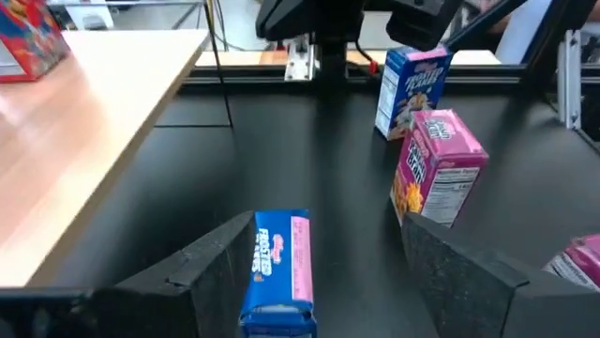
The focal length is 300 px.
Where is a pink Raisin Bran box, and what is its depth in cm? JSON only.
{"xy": [442, 162], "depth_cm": 24.0}
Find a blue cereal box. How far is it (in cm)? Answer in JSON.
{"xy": [415, 70], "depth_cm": 37.6}
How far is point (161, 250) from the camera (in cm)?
32.1
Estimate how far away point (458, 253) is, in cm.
7.4
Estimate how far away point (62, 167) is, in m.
0.200
